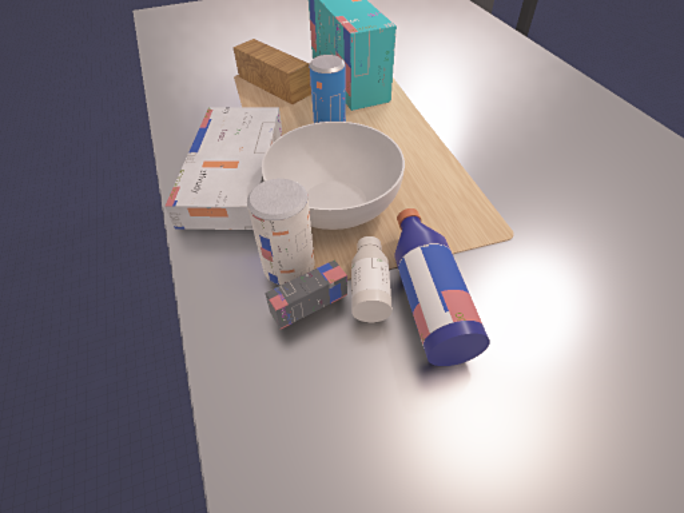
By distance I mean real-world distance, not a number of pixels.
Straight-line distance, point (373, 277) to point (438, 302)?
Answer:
82 mm
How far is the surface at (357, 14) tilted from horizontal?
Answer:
0 degrees
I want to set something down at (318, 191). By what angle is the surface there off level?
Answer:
2 degrees
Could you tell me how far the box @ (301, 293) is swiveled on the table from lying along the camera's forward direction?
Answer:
60 degrees
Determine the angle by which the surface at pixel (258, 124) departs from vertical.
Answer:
90 degrees
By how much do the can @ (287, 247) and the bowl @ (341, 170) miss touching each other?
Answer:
6 mm
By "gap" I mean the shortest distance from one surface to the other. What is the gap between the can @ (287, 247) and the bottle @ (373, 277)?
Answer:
48 mm
